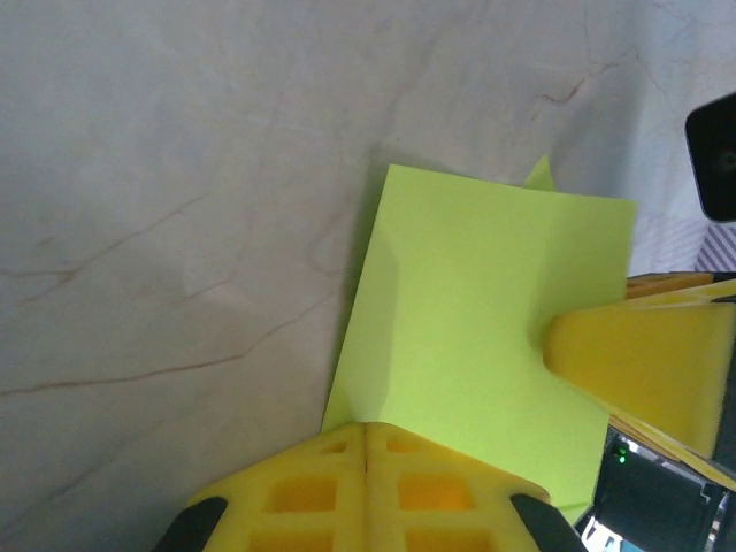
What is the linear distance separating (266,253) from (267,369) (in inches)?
0.74

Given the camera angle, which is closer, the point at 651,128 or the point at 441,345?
the point at 441,345

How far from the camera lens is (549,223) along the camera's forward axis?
11.2 cm

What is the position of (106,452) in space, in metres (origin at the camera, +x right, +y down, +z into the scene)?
(-0.031, 0.021, 0.054)

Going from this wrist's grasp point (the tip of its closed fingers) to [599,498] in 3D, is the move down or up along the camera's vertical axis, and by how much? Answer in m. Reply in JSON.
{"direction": "down", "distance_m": 0.130}

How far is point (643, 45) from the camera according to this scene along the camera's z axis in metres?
0.152

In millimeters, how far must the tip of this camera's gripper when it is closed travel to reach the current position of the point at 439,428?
21

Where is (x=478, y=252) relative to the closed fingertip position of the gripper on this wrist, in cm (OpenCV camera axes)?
(2.5, -4.1, 0.8)

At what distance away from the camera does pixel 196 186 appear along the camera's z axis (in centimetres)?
5.2

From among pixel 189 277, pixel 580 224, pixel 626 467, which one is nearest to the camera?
pixel 189 277

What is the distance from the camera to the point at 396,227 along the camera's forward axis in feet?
0.268

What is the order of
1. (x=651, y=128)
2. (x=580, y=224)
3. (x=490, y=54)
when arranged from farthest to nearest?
1. (x=651, y=128)
2. (x=580, y=224)
3. (x=490, y=54)

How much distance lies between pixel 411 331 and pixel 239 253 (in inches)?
1.75

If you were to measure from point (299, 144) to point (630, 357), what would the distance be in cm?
8.7

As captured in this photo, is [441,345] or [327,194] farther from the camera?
[441,345]

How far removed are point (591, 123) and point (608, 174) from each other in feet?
0.117

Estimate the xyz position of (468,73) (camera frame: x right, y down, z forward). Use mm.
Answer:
(20, -38, 84)

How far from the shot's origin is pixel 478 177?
9.9 centimetres

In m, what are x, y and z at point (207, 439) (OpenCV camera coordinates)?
(-0.022, 0.024, 0.065)

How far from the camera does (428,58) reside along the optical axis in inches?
2.94

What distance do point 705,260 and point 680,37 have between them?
442 millimetres

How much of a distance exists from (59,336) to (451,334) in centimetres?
7.5

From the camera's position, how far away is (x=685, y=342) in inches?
3.64

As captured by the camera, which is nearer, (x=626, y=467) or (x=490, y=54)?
(x=490, y=54)

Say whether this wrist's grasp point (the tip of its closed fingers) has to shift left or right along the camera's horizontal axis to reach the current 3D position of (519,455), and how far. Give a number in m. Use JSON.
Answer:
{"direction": "right", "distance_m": 0.040}

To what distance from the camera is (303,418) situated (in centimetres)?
7.9

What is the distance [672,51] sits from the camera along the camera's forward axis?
178mm
